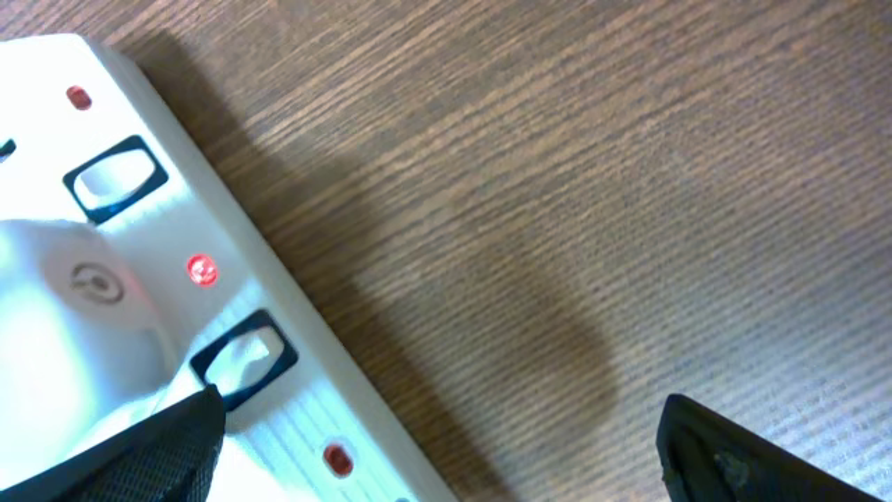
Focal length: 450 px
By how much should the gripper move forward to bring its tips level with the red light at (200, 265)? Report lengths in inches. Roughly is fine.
1
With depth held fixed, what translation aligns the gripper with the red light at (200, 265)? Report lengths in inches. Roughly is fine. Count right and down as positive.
(-2, -1)
